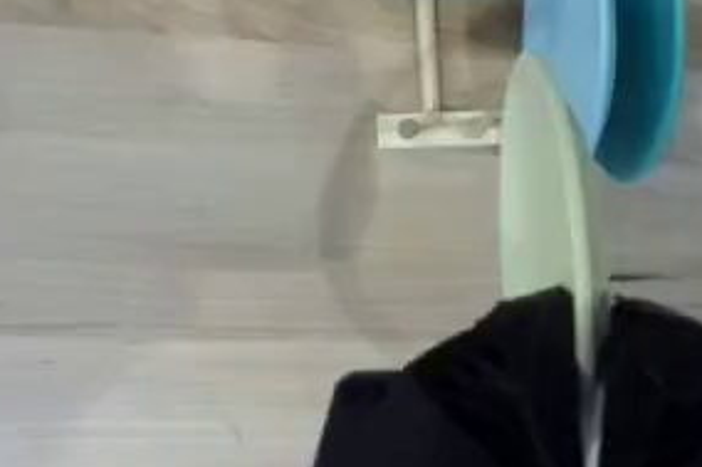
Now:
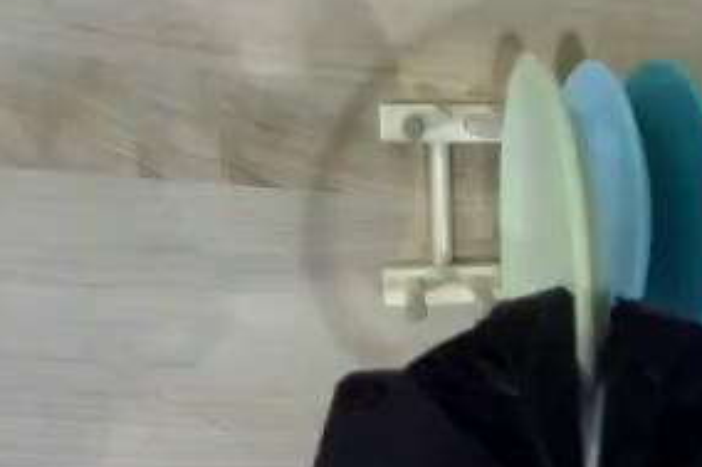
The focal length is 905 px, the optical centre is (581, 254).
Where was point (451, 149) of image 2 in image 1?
[436, 1]
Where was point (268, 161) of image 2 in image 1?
[267, 17]
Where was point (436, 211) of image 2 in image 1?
[423, 59]
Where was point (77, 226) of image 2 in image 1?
[93, 78]
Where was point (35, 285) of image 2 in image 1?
[56, 135]
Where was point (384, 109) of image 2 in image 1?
out of view
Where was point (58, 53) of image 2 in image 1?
out of view
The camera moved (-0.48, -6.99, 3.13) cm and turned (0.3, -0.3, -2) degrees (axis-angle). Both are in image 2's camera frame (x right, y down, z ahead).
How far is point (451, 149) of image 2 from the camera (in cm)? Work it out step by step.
In image 1: (436, 1)
Lens distortion: small
Without the rotation = (436, 1) rotated by (-0.3, 0.3, 2) degrees = (450, 1)
Parallax in y = 1 - 149 = -148 px
Pixels from centre = 1 - 254 = -253 px
Depth = (focal length · move down - pixels from centre · move ahead) / parallax = (905 · (-6.99) - (-253) · 3.13) / (-148) = (-6325.95 - (-791.89)) / (-148) = -5534.06 / (-148) = 37.4 cm
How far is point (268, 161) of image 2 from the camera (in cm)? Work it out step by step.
In image 1: (267, 17)
Lens distortion: small
Without the rotation = (267, 17) rotated by (-0.3, 0.3, 2) degrees = (281, 12)
Parallax in y = 12 - 161 = -149 px
Pixels from centre = 12 - 254 = -242 px
Depth = (focal length · move down - pixels from centre · move ahead) / parallax = (905 · (-6.99) - (-242) · 3.13) / (-149) = (-6325.95 - (-757.46)) / (-149) = -5568.49 / (-149) = 37.4 cm
